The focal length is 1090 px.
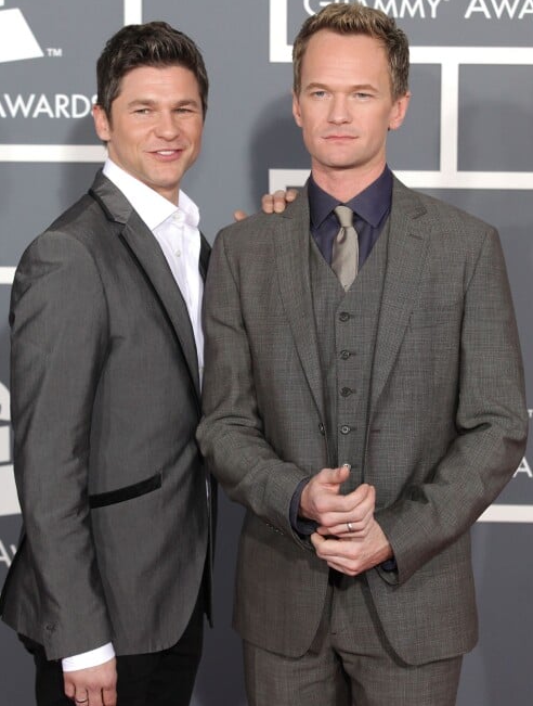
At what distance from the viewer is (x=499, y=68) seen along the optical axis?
275cm

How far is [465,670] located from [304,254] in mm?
1465

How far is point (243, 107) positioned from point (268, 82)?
9 cm

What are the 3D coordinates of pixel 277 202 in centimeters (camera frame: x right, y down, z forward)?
(2, -28, 205)

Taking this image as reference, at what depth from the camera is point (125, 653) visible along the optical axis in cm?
197

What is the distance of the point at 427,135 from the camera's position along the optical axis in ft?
9.10

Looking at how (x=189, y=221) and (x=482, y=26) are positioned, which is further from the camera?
(x=482, y=26)

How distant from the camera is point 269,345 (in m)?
1.91

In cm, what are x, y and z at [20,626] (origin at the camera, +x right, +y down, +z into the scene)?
(-45, 50, 197)

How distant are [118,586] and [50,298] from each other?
1.78 feet

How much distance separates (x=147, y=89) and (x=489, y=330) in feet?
2.61

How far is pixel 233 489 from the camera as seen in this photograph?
1.86m

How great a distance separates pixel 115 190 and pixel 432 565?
35.7 inches

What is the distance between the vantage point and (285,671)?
190cm

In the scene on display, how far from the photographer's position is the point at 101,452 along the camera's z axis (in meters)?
1.94

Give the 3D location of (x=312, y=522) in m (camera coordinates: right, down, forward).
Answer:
(0.08, 0.28, 1.78)

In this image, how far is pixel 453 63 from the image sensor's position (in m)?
2.75

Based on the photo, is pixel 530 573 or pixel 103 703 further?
pixel 530 573

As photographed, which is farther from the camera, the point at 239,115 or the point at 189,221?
the point at 239,115

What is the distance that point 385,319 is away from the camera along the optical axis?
1.84 metres

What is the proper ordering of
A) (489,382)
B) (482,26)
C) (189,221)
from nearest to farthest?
(489,382) → (189,221) → (482,26)

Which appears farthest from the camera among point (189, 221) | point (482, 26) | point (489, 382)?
point (482, 26)

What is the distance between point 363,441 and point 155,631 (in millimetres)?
536
